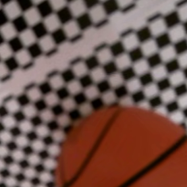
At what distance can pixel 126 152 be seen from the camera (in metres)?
0.08

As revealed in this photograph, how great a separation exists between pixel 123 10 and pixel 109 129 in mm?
57

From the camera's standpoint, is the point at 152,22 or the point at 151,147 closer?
the point at 151,147

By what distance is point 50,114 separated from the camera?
4.68 inches

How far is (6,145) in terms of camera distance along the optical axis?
4.80 inches

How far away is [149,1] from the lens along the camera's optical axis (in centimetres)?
11.0

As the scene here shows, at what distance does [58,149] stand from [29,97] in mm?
34

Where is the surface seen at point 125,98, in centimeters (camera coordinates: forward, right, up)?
(12.3, 1.6, -0.3)

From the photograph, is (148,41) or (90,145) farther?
(148,41)

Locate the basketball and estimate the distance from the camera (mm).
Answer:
(134, 182), 73 mm

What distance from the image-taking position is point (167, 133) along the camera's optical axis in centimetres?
8.2

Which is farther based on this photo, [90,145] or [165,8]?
[165,8]

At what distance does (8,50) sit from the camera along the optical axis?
10.5 cm

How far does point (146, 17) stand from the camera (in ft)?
0.37

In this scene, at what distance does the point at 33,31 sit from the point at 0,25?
1.6 centimetres

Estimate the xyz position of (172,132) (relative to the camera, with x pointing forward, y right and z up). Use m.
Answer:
(0.083, 0.026, -0.013)

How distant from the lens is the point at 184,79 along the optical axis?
0.409 feet
